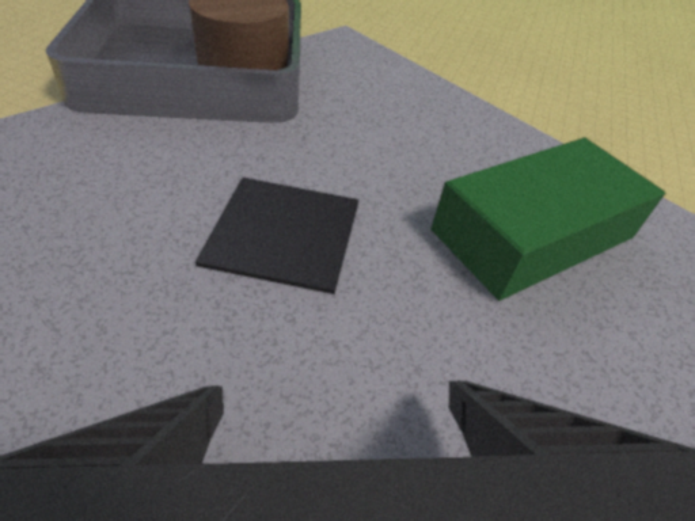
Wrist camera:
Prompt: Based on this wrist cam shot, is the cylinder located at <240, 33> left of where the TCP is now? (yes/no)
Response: yes

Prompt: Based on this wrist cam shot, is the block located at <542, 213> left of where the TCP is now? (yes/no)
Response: no

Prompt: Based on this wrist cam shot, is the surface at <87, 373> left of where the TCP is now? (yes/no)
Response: yes

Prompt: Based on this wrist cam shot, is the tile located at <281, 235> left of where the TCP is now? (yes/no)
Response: yes

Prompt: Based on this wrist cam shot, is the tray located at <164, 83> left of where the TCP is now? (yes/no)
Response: yes

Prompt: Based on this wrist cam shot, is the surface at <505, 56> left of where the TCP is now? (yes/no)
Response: no

